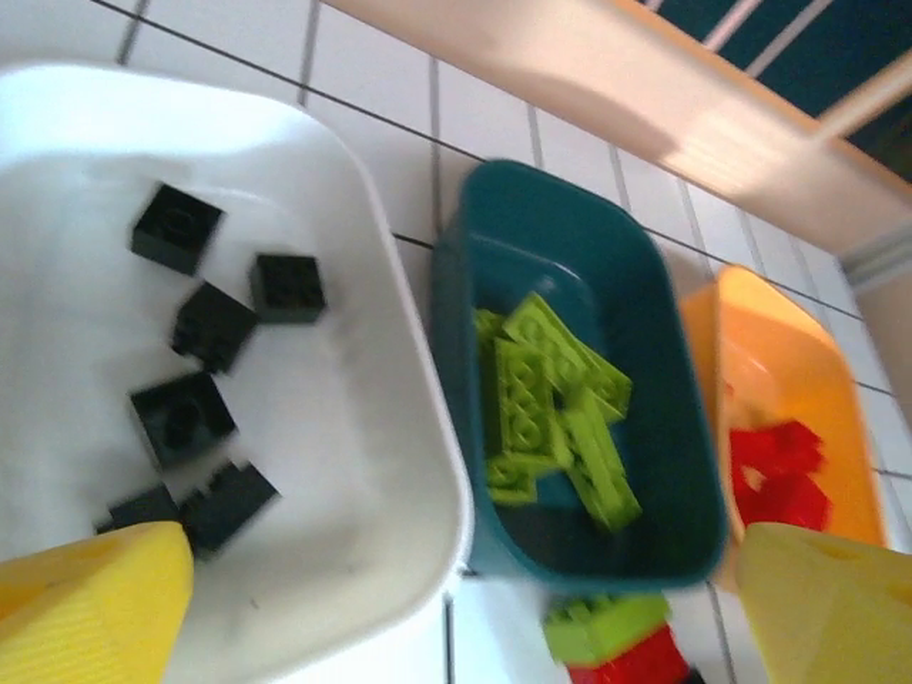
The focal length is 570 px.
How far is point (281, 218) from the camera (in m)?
0.31
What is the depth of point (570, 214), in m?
0.38
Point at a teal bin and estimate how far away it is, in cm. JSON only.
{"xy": [527, 231], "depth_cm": 38.9}
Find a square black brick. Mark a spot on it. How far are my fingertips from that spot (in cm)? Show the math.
Where the fingertips would meet: at (461, 550), depth: about 9.4 cm
Square black brick: at (173, 234), depth: about 25.6 cm
Forward = object depth - fingertip depth = 25.6 - 9.4 = 16.2 cm
Right of the fingertips: about -12.9 cm
Down from the fingertips: about -8.5 cm
Distance = sqrt(forward^2 + right^2 + down^2) = sqrt(16.2^2 + (-12.9)^2 + (-8.5)^2) = 22.4 cm
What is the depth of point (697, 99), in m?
0.52
